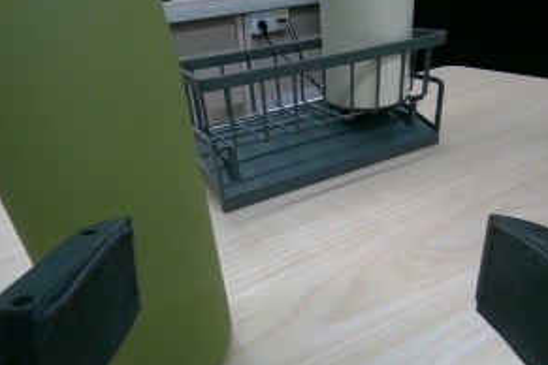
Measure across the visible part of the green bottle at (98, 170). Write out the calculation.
Physical span: about 6.4 cm
Edge pixels: (4, 202), (192, 140)
Span in pixels = sqrt((192 - 4)^2 + (202 - 140)^2) = 198 px
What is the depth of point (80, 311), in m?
0.07
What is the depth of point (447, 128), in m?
0.44
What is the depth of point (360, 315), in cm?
21.6
